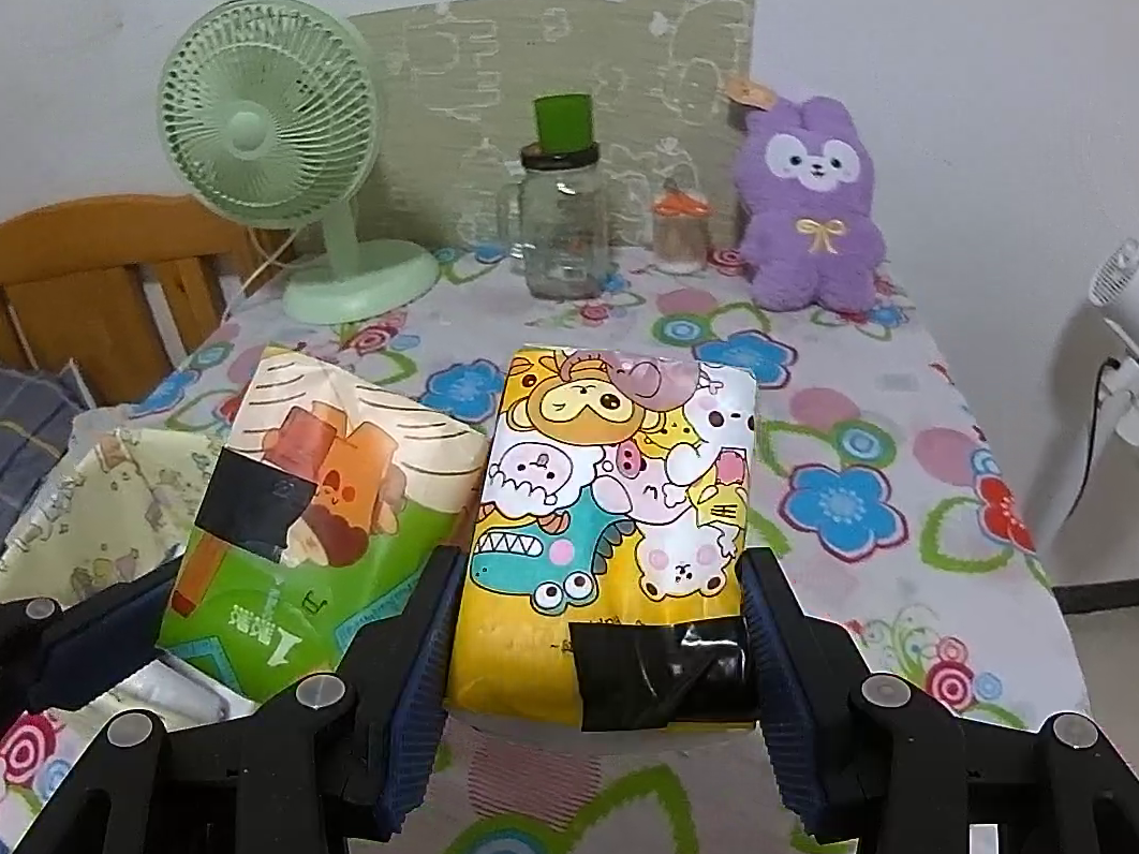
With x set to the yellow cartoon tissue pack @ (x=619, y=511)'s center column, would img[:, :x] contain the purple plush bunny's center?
no

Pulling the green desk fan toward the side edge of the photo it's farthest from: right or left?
right

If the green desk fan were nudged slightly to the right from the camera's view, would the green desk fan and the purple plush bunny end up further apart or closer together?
closer together

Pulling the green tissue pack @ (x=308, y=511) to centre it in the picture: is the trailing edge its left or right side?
left

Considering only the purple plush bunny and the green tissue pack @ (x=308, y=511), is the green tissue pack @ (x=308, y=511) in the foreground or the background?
the foreground

